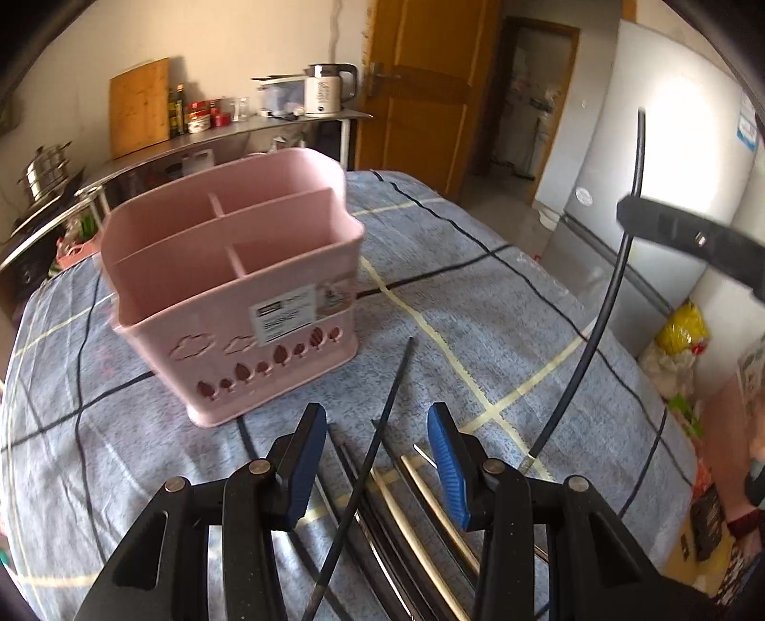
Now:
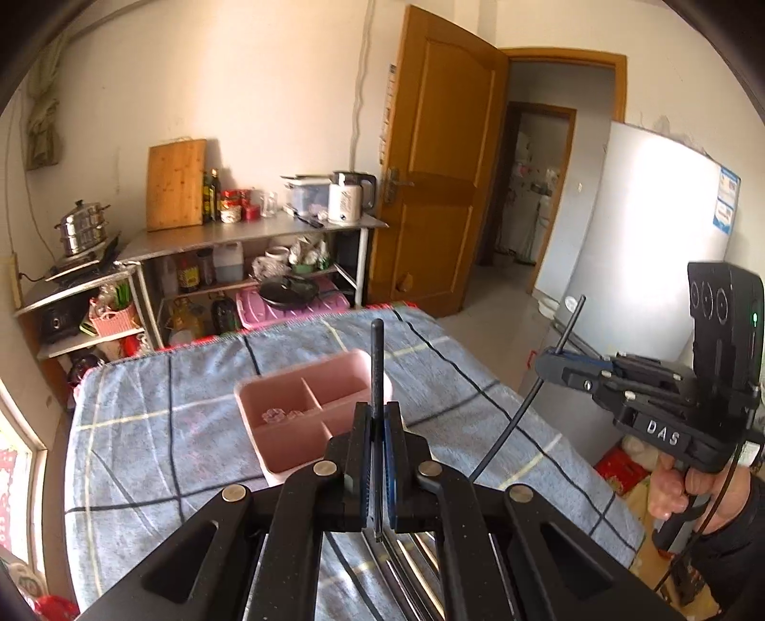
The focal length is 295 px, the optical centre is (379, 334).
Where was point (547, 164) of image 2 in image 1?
[547, 81]
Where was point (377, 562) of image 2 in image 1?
[331, 507]
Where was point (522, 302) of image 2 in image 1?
[521, 212]
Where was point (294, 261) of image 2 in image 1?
hidden
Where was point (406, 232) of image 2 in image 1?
[393, 128]
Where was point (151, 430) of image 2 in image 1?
[70, 334]
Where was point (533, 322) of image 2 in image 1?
[533, 233]
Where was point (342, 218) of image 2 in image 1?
[320, 109]
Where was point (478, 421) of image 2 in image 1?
[490, 285]
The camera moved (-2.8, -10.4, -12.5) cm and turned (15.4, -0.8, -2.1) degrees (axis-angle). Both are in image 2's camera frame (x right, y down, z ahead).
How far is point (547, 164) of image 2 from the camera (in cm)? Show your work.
Match in image 1: (547, 81)
Lens distortion: too large to triangulate
Estimated depth ≈ 268.4 cm
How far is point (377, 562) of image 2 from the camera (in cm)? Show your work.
Match in image 1: (331, 507)
Lens distortion: too large to triangulate
Estimated depth ≈ 25.0 cm
